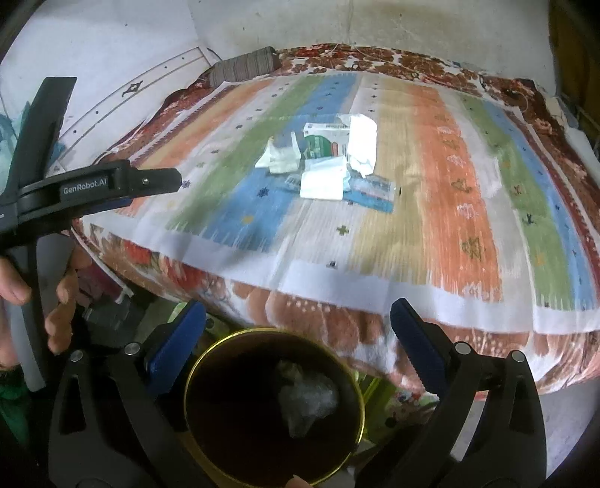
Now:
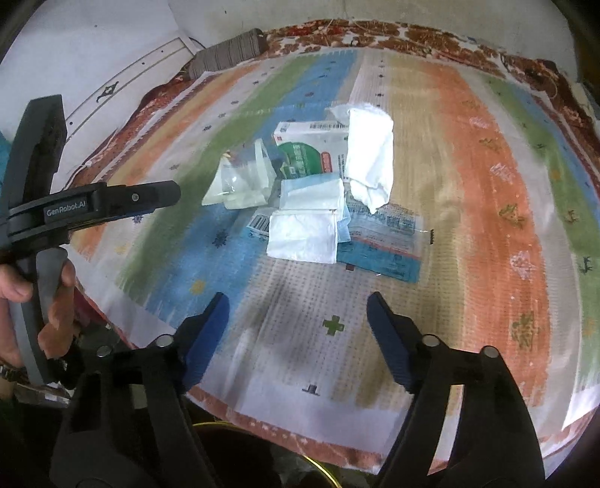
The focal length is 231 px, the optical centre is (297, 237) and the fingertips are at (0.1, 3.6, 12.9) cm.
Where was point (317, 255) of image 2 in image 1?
[331, 196]
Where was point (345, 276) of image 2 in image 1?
[348, 207]
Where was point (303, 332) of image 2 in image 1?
[324, 235]
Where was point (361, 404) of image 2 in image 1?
[364, 272]
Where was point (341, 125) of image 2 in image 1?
[346, 126]
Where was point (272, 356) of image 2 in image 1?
[305, 248]
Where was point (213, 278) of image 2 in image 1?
[259, 213]
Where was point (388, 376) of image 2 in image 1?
[378, 257]
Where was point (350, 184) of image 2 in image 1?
[350, 159]
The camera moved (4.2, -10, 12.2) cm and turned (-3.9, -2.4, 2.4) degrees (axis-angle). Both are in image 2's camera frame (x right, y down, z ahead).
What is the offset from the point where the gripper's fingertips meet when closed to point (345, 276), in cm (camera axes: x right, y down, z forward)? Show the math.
In image 1: (348, 207)
Lens distortion: small
With the camera's turn undone = (348, 207) rotated by (3.9, 2.4, -2.4) degrees = (357, 188)
Disparity in y = 188 − 276 = -88 px
Pixels from centre = 188 − 237 = -49 px
Depth = (focal length × move down − pixels from centre × move ahead) ÷ disparity = (231 × (-10) − (-49) × 12.2) ÷ (-88) = (-2310 − (-597.8)) ÷ (-88) = -1712.2 ÷ (-88) = 19.5 cm
Right of the camera ≈ 4.2 cm
Down from the camera ≈ 3.3 cm
From the fingertips = (right, down, depth) − fingertips = (4.2, 3.3, 19.5) − (0.1, 3.6, 12.9) = (4.1, -0.3, 6.6) cm
Between the fingers? no
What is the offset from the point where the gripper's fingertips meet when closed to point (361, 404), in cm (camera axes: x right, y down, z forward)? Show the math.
In image 1: (364, 272)
Lens distortion: too large to triangulate
Depth by eye ≈ 13.1 cm
Right of the camera ≈ 4.6 cm
Down from the camera ≈ 12.1 cm
From the fingertips = (right, down, depth) − fingertips = (4.6, 12.1, 13.1) − (0.1, 3.6, 12.9) = (4.5, 8.5, 0.2) cm
Between the fingers? no
